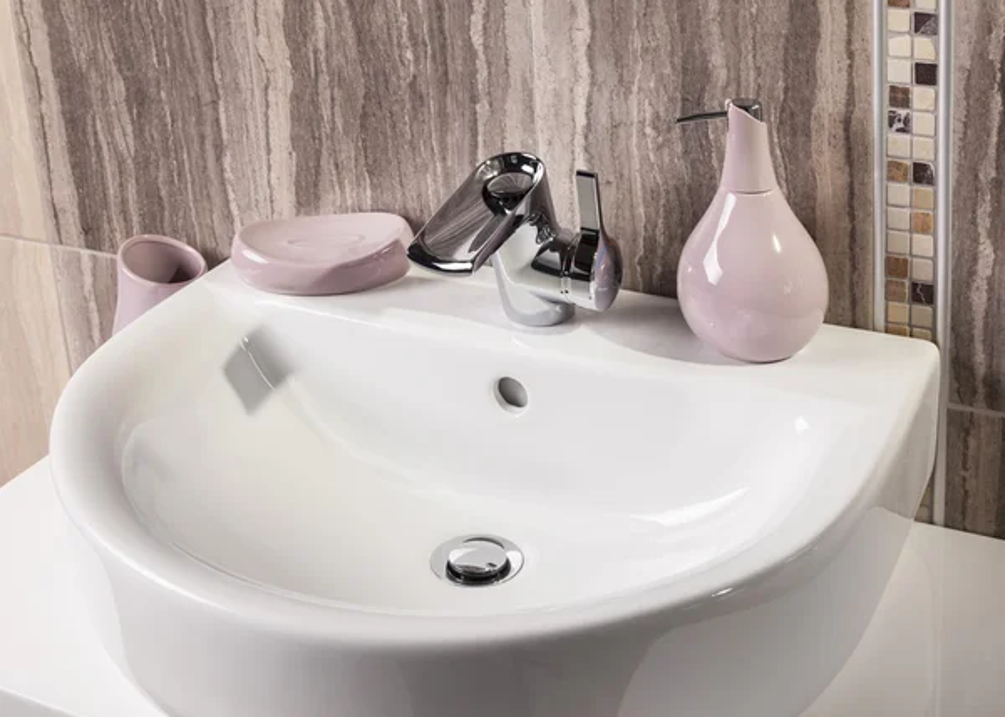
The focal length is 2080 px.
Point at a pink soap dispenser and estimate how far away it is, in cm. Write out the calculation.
Pixel: (751, 257)
Endpoints: (737, 99), (761, 361)
Size in the image = √((761 - 737)² + (361 - 99)²) = 263 px
True size ≈ 17.6 cm
Distance from the camera = focal length · true size / size in the image = 2080 · 17.6 / 263 = 139.2 cm
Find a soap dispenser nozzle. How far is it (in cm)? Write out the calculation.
Pixel: (724, 113)
Endpoints: (675, 123), (759, 104)
Size in the image = √((759 - 675)² + (123 - 104)²) = 86 px
True size ≈ 5.6 cm
Distance from the camera = focal length · true size / size in the image = 2080 · 5.6 / 86 = 135.4 cm
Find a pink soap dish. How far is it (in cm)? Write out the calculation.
Pixel: (322, 253)
Endpoints: (231, 258), (411, 240)
Size in the image = √((411 - 231)² + (258 - 240)²) = 181 px
True size ≈ 13.7 cm
Distance from the camera = focal length · true size / size in the image = 2080 · 13.7 / 181 = 157.4 cm
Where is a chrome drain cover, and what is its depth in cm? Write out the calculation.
Pixel: (476, 560)
Endpoints: (431, 562), (523, 558)
Size in the image = √((523 - 431)² + (562 - 558)²) = 92 px
True size ≈ 6.4 cm
Distance from the camera = focal length · true size / size in the image = 2080 · 6.4 / 92 = 144.7 cm
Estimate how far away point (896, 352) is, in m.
1.426
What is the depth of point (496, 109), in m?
1.537
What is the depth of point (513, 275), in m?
1.481
